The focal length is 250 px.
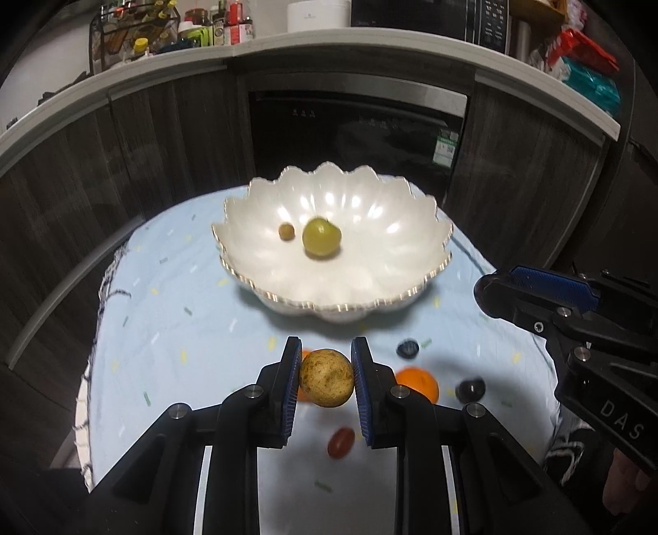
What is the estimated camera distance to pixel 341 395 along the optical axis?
0.325 ft

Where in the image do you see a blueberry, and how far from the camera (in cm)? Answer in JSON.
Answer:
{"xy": [408, 348], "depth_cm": 22.9}

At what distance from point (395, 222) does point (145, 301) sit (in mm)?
365

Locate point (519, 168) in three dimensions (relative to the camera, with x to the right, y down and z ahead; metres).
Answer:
(0.403, -0.233, 0.370)

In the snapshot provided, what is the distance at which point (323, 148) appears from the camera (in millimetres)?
599

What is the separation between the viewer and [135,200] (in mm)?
476

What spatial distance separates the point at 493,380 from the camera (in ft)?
0.672

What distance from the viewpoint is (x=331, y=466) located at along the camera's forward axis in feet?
0.533

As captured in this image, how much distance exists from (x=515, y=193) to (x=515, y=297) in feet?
1.615

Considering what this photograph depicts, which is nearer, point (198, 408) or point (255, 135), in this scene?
point (198, 408)

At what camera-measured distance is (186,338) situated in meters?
0.239

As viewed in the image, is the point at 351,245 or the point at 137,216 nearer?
the point at 351,245

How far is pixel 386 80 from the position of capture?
1.308ft

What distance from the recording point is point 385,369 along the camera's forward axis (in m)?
0.095

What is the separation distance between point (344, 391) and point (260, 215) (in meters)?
0.301

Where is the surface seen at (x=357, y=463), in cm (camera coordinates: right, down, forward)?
(2.6, 14.8, 16.4)

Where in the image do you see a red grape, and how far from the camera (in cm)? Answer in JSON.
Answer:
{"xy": [341, 443], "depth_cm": 16.7}

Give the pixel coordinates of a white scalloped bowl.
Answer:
(428, 264)

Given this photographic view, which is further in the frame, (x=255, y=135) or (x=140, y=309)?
(x=255, y=135)

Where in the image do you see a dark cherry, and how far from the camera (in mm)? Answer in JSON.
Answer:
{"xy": [472, 390], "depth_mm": 186}

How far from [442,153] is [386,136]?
0.134 meters
